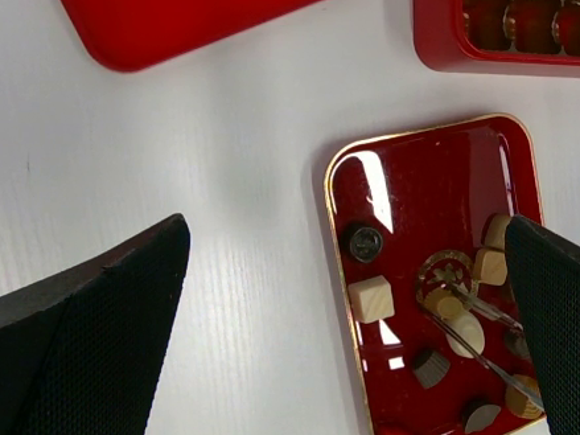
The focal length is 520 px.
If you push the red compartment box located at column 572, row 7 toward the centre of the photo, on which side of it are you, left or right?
right
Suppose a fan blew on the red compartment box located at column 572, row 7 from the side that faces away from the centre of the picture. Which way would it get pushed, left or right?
left
